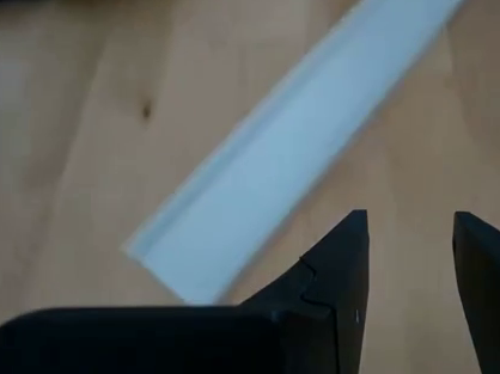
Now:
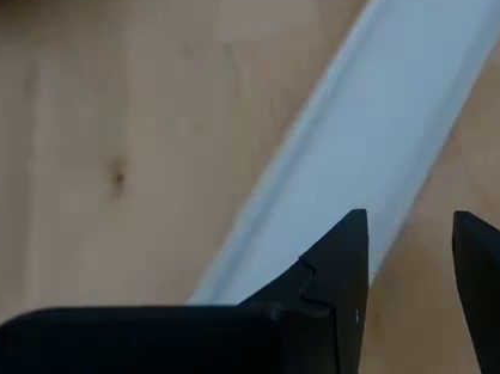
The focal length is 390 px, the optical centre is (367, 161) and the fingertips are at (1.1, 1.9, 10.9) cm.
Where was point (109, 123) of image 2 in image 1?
[148, 78]
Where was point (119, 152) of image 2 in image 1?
[150, 96]
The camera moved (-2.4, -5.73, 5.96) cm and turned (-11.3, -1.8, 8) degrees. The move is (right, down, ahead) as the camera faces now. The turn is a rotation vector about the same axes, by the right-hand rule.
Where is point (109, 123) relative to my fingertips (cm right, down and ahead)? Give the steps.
Same point in image 1: (148, 78)
Lens distortion: small
With the camera's turn undone = (148, 78) rotated by (11.3, 1.8, -8) degrees = (137, 28)
Shift in y = 28 - 123 = -95 px
Pixels from centre = 28 - 161 = -133 px
Depth = (focal length * move down - pixels from centre * move ahead) / shift = (390 * (-5.73) - (-133) * 5.96) / (-95) = (-2234.7 - (-792.68)) / (-95) = -1442.02 / (-95) = 15.2 cm
Right of the camera = (x - centre x) * depth / focal length = (109 - 367) * 15.2 / 390 = -10.1 cm
Down from the camera = (y - centre y) * depth / focal length = (123 - 161) * 15.2 / 390 = -1.5 cm
Offset = (right, down, depth) - fingertips = (-10.1, -1.5, 15.2) - (1.1, 1.9, 10.9) = (-11.2, -3.4, 4.3) cm
Would the fingertips close on that exact spot? no
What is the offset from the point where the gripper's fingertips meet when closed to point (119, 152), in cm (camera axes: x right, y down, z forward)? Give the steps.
Same point in image 1: (150, 96)
Lens distortion: small
With the camera's turn undone = (150, 96) rotated by (11.3, 1.8, -8) degrees = (144, 47)
Shift in y = 47 - 152 = -105 px
Pixels from centre = 47 - 161 = -114 px
Depth = (focal length * move down - pixels from centre * move ahead) / shift = (390 * (-5.73) - (-114) * 5.96) / (-105) = (-2234.7 - (-679.44)) / (-105) = -1555.26 / (-105) = 14.8 cm
Right of the camera ≈ -9.6 cm
Down from the camera ≈ -0.4 cm
Offset = (right, down, depth) - fingertips = (-9.6, -0.4, 14.8) - (1.1, 1.9, 10.9) = (-10.7, -2.3, 3.9) cm
Would the fingertips close on that exact spot? no
